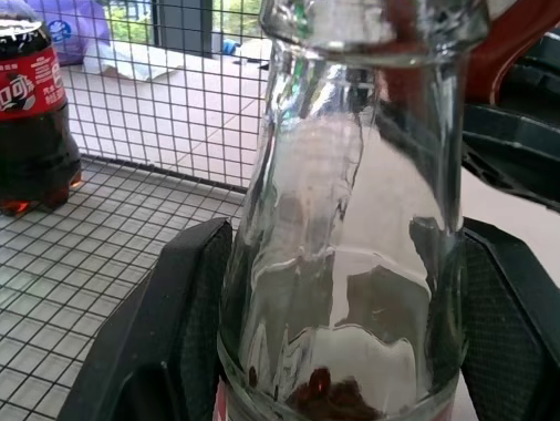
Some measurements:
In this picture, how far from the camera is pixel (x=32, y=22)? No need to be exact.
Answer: Its depth is about 24 centimetres.
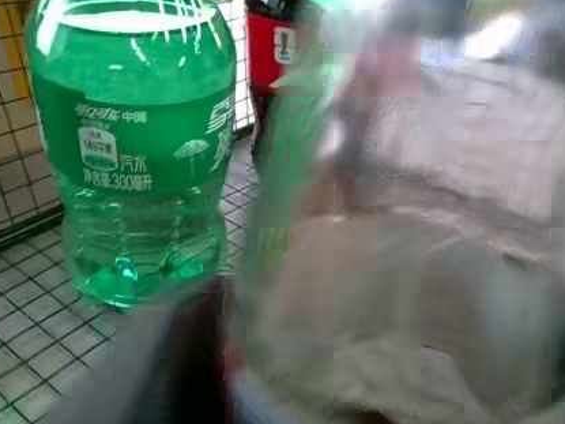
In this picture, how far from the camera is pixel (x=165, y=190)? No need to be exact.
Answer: Its depth is about 17 centimetres.
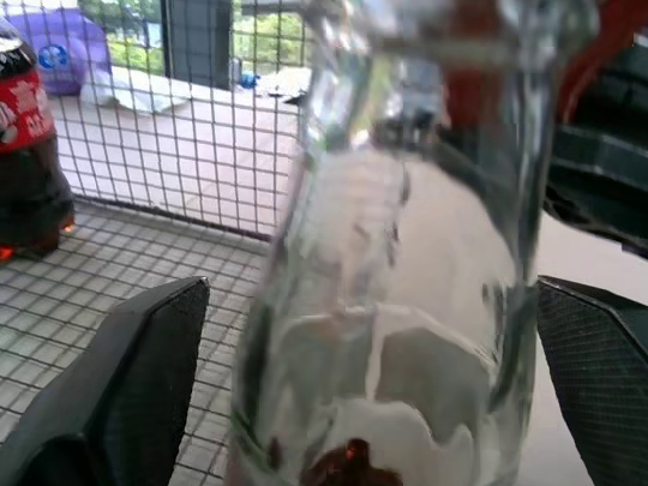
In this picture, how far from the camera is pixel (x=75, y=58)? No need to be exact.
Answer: Its depth is about 49 centimetres.
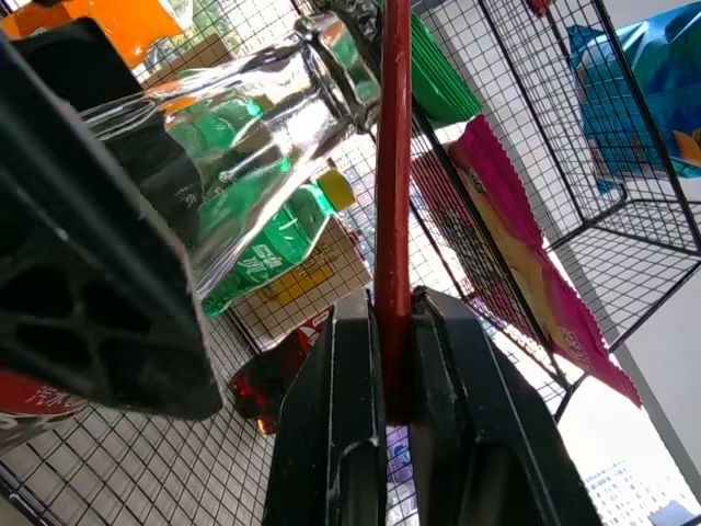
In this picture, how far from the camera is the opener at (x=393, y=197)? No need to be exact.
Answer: Its depth is about 8 centimetres.
